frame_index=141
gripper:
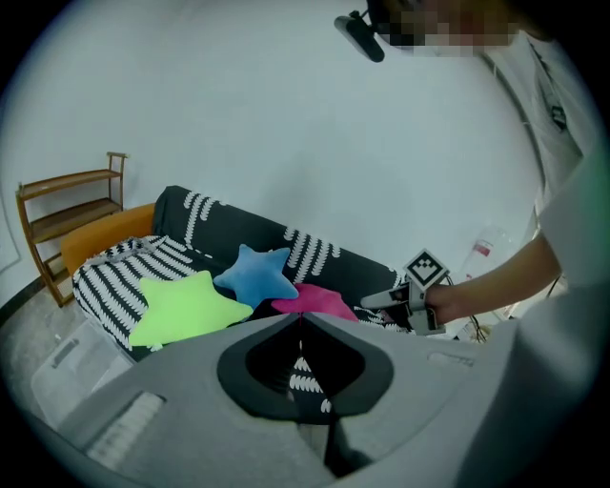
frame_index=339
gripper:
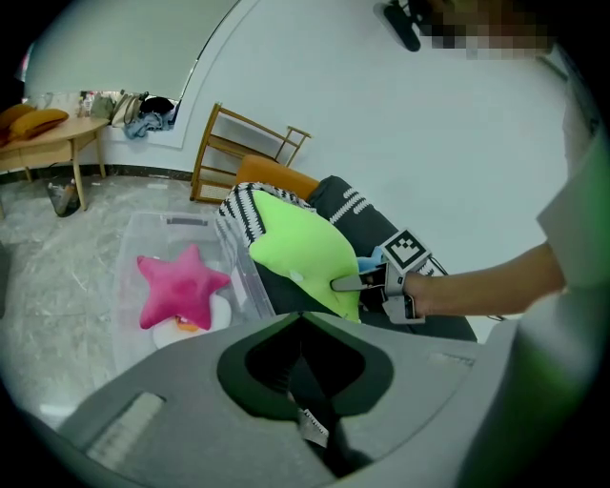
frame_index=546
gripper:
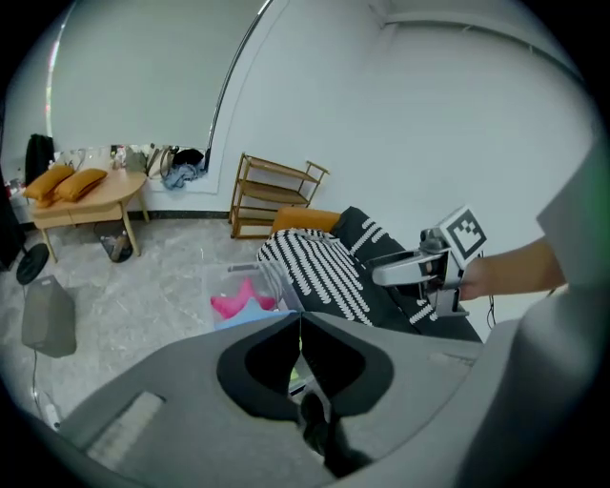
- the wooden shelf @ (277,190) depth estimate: 136.3 cm
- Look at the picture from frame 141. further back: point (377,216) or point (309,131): Point (377,216)
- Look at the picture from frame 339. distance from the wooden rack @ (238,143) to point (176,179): 63.0 cm
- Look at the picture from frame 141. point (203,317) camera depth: 32.5 cm
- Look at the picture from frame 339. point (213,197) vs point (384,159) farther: Point (213,197)
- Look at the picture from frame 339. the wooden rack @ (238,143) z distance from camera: 103.6 cm
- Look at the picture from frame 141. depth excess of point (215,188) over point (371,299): 43.3 cm
